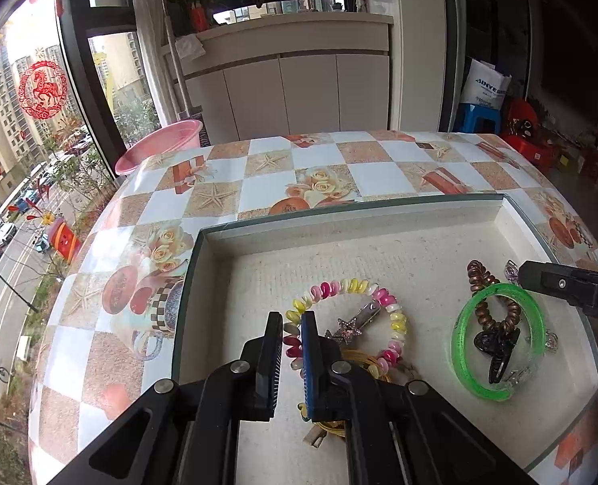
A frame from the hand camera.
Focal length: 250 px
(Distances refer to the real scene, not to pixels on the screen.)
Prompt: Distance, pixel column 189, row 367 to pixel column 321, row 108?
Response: roughly 1379 mm

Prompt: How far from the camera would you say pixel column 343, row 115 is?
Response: Maybe 1250 mm.

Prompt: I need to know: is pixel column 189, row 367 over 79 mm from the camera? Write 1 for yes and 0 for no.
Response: 1

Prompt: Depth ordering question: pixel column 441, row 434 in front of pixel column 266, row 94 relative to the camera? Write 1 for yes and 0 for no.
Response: 1

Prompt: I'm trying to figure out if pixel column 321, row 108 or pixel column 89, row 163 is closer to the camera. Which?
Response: Going with pixel column 89, row 163.

